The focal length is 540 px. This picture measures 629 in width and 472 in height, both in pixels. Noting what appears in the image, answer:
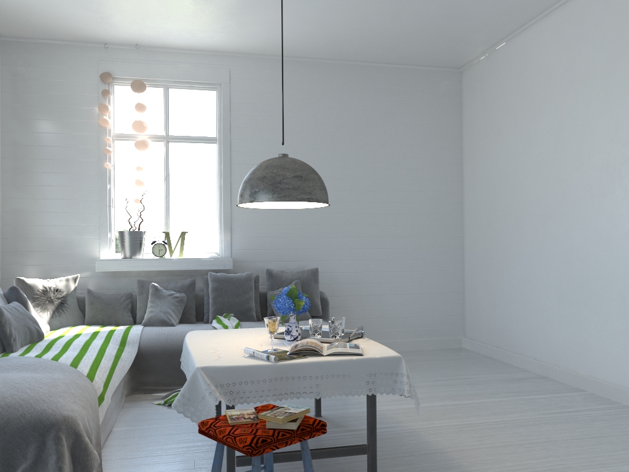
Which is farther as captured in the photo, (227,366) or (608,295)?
(608,295)

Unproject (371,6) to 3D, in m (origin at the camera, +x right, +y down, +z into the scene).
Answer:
(0.56, -2.34, 5.33)

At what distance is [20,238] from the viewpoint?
19.8ft

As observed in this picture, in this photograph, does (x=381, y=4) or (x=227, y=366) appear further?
(x=381, y=4)

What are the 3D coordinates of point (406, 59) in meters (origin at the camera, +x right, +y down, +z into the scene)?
(1.16, -2.34, 6.82)

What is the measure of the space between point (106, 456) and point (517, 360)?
4.36 m

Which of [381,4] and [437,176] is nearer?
[381,4]

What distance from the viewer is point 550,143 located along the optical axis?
17.9 ft

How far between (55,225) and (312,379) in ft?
14.7

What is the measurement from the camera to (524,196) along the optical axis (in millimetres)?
5885

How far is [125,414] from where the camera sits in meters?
4.36

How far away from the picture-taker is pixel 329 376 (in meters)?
2.88

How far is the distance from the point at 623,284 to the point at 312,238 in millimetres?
3452

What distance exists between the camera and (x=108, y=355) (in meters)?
4.44

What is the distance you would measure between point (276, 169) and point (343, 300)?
3.81 metres

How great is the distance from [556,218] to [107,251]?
4837 millimetres

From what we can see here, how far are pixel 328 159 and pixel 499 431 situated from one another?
13.1 ft

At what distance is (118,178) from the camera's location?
633 centimetres

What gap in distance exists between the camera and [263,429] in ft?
7.45

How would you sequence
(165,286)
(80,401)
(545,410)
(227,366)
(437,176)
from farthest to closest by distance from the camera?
(437,176) > (165,286) > (545,410) > (80,401) > (227,366)

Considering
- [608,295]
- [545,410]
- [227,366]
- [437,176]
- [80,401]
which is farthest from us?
[437,176]

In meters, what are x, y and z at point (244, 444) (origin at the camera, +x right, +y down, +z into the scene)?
(-0.27, 0.78, 2.14)

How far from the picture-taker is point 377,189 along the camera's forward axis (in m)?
6.97
